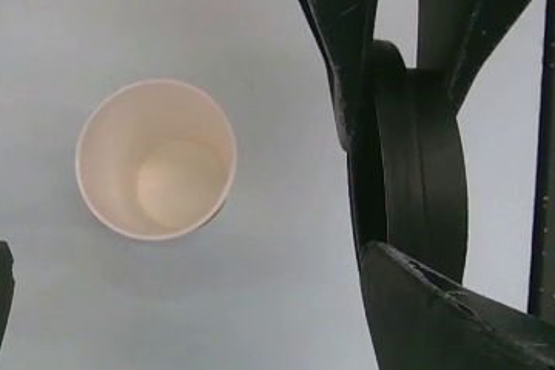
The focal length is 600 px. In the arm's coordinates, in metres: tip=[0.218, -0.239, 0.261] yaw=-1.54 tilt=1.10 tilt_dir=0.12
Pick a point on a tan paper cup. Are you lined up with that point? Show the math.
Tan paper cup: at (158, 150)
Where the gripper would land, going straight down: (257, 294)
Gap right in the image ~ -0.065 m
Gap up in the image ~ 0.098 m
Image right, in the arm's axes = (cos(yaw), sin(yaw)) = (cos(-1.54), sin(-1.54)) = (0.031, -1.000)
Image up, in the arm's axes = (-sin(yaw), cos(yaw)) = (1.000, 0.031)
Move = gap right * image right + gap up * image up = -0.065 * (0.031, -1.000) + 0.098 * (1.000, 0.031) = (0.096, 0.068) m
Target = tip + move = (0.218, -0.239) + (0.096, 0.068) = (0.314, -0.171) m
Length of the move = sqrt(0.096**2 + 0.068**2) = 0.118 m
Lined up (within 0.02 m)? 0.118 >= 0.02, so no
